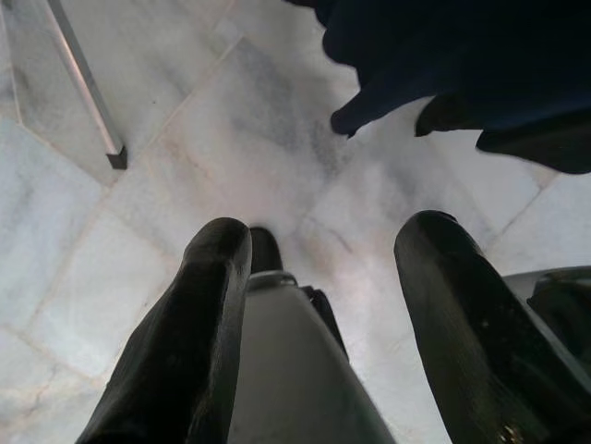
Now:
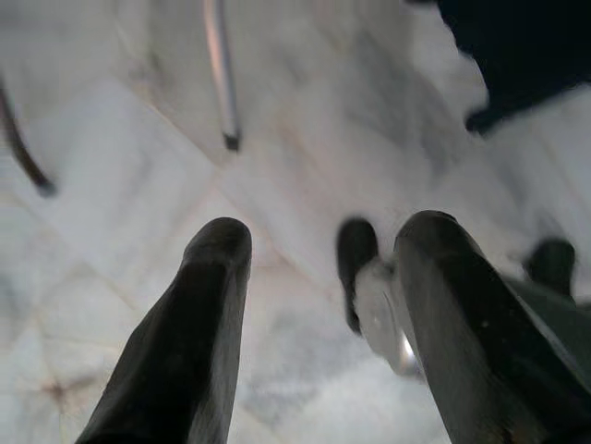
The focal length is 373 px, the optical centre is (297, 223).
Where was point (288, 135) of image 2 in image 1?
[177, 148]
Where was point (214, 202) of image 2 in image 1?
[107, 223]
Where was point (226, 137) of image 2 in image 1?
[109, 155]
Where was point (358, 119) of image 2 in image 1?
[247, 127]
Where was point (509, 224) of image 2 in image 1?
[401, 217]
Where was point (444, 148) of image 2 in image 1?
[334, 150]
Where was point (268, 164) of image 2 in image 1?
[159, 179]
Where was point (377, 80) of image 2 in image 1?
[262, 86]
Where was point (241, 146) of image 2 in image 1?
[129, 164]
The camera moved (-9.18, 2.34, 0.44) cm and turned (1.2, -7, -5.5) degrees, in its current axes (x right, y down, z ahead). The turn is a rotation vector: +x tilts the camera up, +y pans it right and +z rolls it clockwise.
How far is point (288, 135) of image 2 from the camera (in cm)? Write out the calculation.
Match in image 1: (177, 148)
Lens distortion: small
Without the rotation = (177, 148) rotated by (-1.2, 7, 5.5) degrees = (233, 150)
Disparity in x = 233 − 288 = -55 px
Pixels from centre = 233 − 297 = -64 px
Depth = (focal length × move right − pixels from centre × move ahead) / disparity = (373 × (-9.18) − (-64) × 0.44) / (-55) = (-3424.14 − (-28.16)) / (-55) = -3395.98 / (-55) = 61.7 cm
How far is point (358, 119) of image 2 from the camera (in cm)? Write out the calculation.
Match in image 1: (247, 127)
Lens distortion: small
Without the rotation = (247, 127) rotated by (-1.2, 7, 5.5) degrees = (302, 134)
Disparity in x = 302 − 358 = -56 px
Pixels from centre = 302 − 297 = 5 px
Depth = (focal length × move right − pixels from centre × move ahead) / disparity = (373 × (-9.18) − 5 × 0.44) / (-56) = (-3424.14 − 2.2) / (-56) = -3426.34 / (-56) = 61.2 cm
